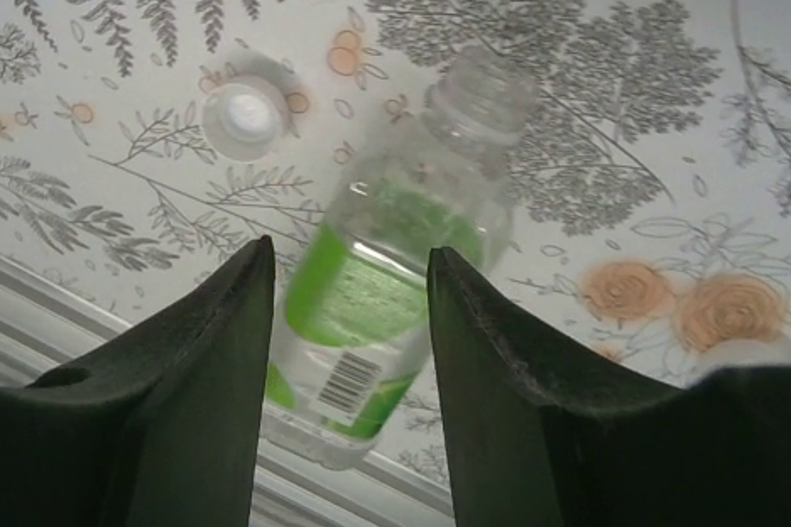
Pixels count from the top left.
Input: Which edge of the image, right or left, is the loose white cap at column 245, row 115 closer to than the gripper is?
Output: Left
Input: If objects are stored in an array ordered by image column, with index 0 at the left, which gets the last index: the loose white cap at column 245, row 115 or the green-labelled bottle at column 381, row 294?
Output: The green-labelled bottle
